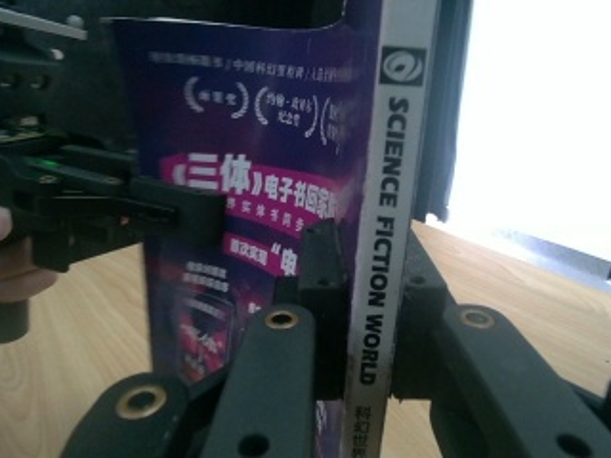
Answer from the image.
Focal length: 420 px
The range from the camera to the surface at <277, 180> is 16.8 centimetres.
From the lens, the surface at <541, 241> is about 175.3 centimetres away.
The distance of the surface at <522, 187> from the surface at <209, 273> is about 183.8 centimetres.
The distance from the surface at <249, 121> to the surface at <230, 186> is 3.0 centimetres.
The scene depth at the surface at <249, 121> is 16.9 centimetres.
The distance from the camera to the surface at <209, 273> comes out to 19.6 centimetres.
In camera coordinates, the surface at <230, 186> has a depth of 18.1 centimetres.
The distance from the surface at <541, 241> to the surface at <283, 294> is 195.5 centimetres.
